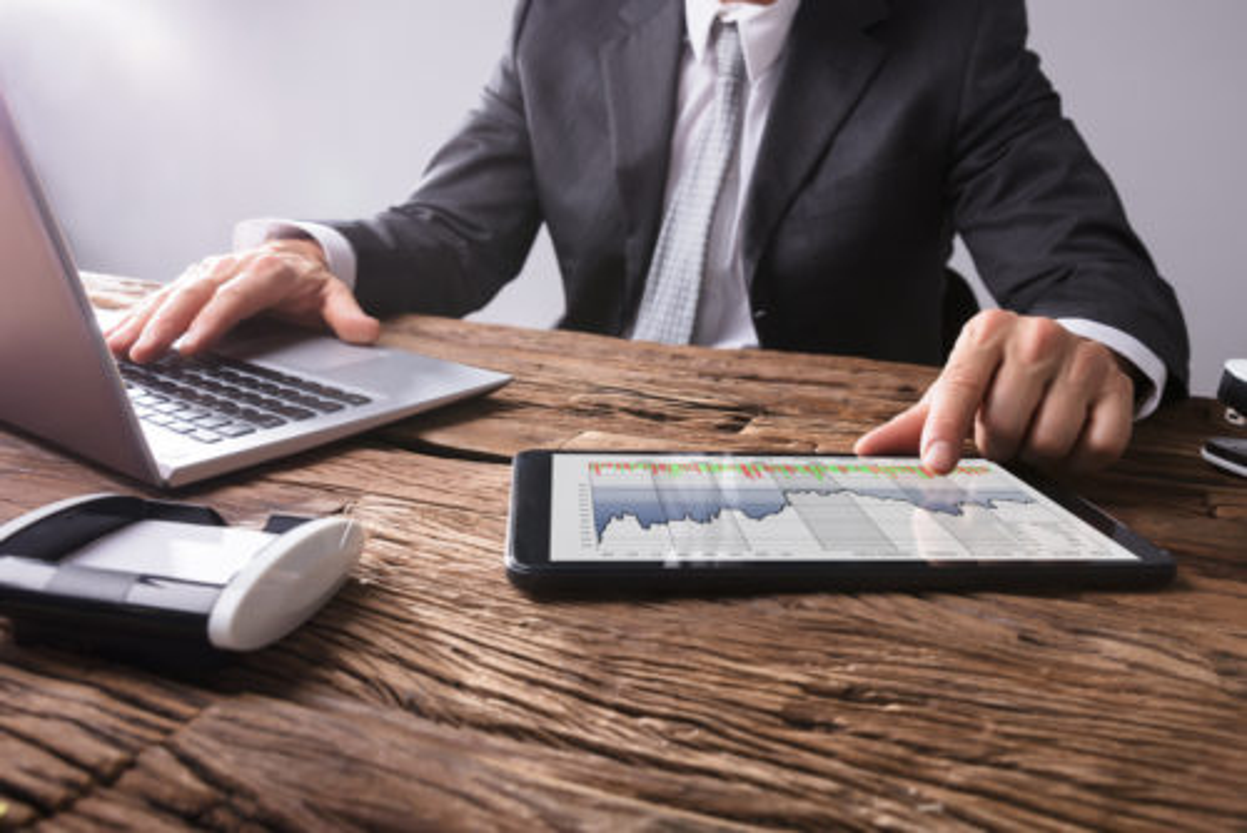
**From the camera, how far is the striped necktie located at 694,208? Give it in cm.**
85.9 cm

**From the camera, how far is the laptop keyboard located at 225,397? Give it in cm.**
40.9 cm

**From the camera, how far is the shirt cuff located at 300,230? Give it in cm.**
64.5 cm

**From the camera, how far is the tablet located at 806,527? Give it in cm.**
31.9 cm

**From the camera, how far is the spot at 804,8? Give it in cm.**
80.8 cm

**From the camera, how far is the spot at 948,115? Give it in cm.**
77.5 cm

